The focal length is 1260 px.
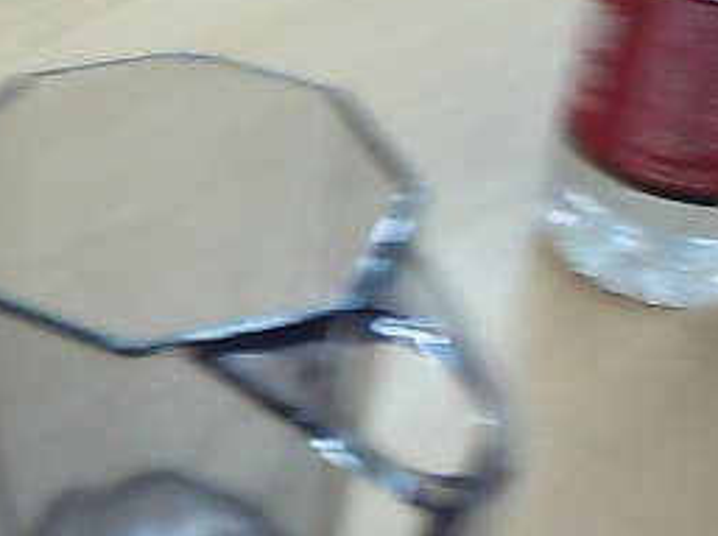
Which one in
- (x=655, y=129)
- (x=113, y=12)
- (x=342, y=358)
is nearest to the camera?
(x=342, y=358)

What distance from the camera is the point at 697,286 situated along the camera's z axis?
34.6cm

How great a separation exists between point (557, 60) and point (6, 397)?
11.83 inches

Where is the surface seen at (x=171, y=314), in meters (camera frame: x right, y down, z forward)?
(-0.038, 0.010, 0.259)

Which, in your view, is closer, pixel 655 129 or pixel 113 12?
pixel 655 129

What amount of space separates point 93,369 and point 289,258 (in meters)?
0.07

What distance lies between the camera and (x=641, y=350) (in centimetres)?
33.3

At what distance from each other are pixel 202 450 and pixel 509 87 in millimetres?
268

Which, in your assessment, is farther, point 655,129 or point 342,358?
point 655,129

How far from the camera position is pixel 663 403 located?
32.0cm

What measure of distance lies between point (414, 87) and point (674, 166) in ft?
0.41

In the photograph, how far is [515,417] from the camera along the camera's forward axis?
31.2cm

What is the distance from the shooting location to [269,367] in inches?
6.84

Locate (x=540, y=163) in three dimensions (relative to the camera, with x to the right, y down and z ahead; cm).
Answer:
(5.5, -3.2, 39.6)

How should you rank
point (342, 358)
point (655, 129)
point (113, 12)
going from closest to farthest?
point (342, 358) < point (655, 129) < point (113, 12)

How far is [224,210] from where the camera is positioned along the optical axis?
0.802ft

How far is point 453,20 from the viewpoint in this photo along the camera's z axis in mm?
464

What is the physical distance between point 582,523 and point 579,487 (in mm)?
10

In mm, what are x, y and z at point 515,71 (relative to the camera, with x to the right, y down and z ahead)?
(53, -67, 439)

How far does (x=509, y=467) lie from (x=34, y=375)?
5.08 inches

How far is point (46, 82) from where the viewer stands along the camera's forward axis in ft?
0.72

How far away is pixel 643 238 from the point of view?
13.30 inches
